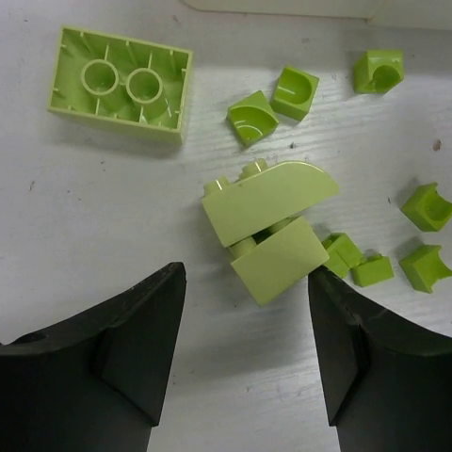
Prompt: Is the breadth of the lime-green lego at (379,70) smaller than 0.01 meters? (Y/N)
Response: N

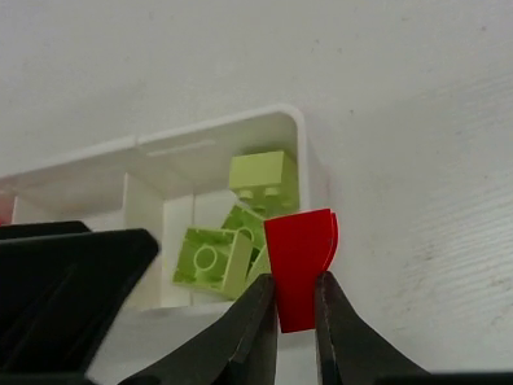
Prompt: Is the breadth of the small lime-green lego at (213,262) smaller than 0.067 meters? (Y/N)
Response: Y

